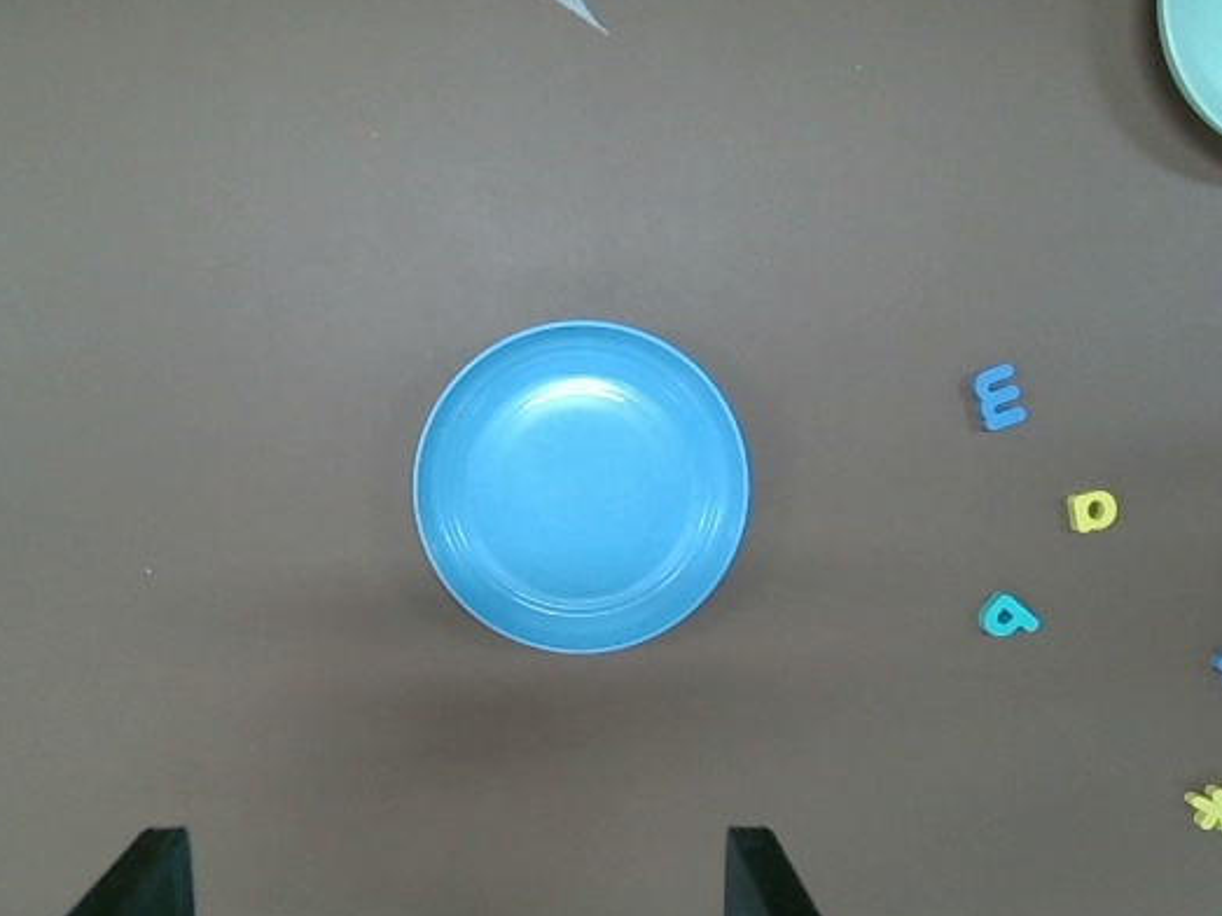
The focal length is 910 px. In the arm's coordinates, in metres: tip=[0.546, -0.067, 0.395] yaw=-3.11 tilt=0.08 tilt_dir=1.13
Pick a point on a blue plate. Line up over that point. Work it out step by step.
Blue plate: at (582, 484)
Where the gripper would land: (526, 503)
Offset right in the picture ≈ 0.034 m
Offset up in the picture ≈ 0.011 m
Picture right, in the arm's axes = (cos(yaw), sin(yaw)) = (cos(-3.11), sin(-3.11)) = (-1.000, -0.032)
Picture up, in the arm's axes = (-sin(yaw), cos(yaw)) = (0.032, -1.000)
Move = offset right × picture right + offset up × picture up = 0.034 × (-1.000, -0.032) + 0.011 × (0.032, -1.000) = (-0.034, -0.012) m
New position = tip + move = (0.546, -0.067) + (-0.034, -0.012) = (0.512, -0.079) m
Distance to move = √((-0.034)² + (-0.012)²) = 0.036 m
Lined up before the move (within 0.02 m)? 0.036 ≥ 0.02, so no
